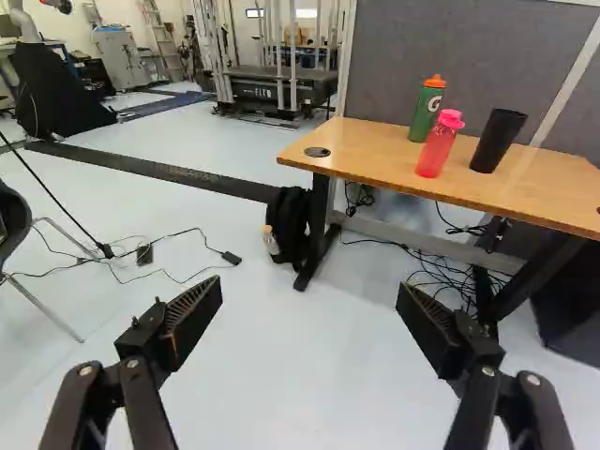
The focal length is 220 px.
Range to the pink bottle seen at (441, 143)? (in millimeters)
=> I'd say 595 mm.
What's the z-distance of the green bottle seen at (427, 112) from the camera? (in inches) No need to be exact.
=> It's 32 in away.
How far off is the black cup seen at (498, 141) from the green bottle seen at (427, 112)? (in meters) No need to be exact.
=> Estimated: 0.28 m.
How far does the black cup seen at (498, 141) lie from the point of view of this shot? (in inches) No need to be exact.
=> Depth: 25 in.
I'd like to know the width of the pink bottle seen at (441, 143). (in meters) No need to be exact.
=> The pink bottle seen at (441, 143): about 0.07 m.
